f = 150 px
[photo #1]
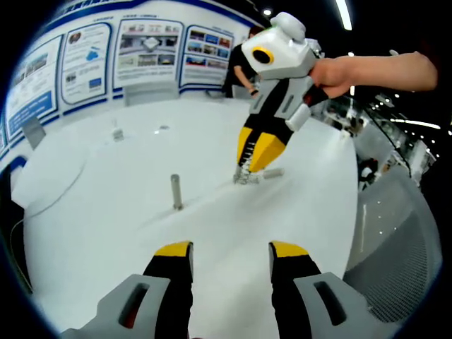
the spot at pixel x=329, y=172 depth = 381mm.
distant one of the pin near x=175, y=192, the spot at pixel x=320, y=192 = The spot at pixel x=320, y=192.
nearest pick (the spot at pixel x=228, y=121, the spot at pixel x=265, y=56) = The spot at pixel x=265, y=56.
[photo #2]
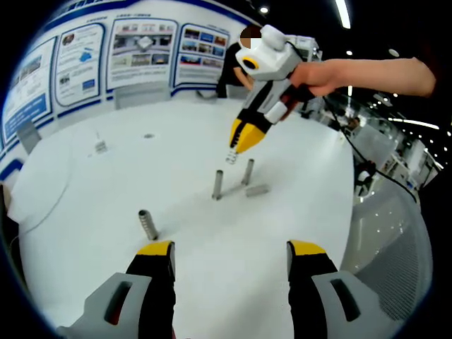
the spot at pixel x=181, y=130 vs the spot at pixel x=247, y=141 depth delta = 293mm.
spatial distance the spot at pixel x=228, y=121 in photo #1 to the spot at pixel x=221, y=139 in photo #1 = 204mm.
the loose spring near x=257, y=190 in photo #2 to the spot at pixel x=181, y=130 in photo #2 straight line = 362mm.
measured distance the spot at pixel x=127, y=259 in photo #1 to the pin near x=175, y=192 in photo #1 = 113mm.
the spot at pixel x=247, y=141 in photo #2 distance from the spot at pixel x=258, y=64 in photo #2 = 114mm.
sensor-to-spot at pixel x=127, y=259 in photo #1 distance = 127mm.
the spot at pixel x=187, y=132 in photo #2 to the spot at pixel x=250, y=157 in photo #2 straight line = 236mm.
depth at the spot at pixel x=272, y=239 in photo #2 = 211mm.
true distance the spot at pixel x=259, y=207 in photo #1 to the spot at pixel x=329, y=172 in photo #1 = 298mm.
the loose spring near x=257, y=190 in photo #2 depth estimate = 289mm.
